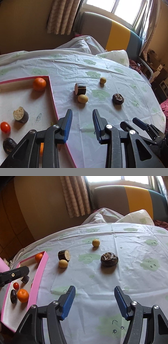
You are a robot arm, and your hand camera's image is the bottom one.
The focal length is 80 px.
From the lens, the dark stub located at x=64, y=255 is about 21.9 centimeters away.
As the crow flies, the yellow fruit located at x=63, y=263 to the wrinkled dark fruit located at x=109, y=259 is 12.6 centimeters.
Out of the yellow fruit located at x=63, y=263 and the wrinkled dark fruit located at x=109, y=259, the one further from the camera is the yellow fruit.
To fit around the wrinkled dark fruit located at x=109, y=259, the fingers should spread 4.4 centimeters.
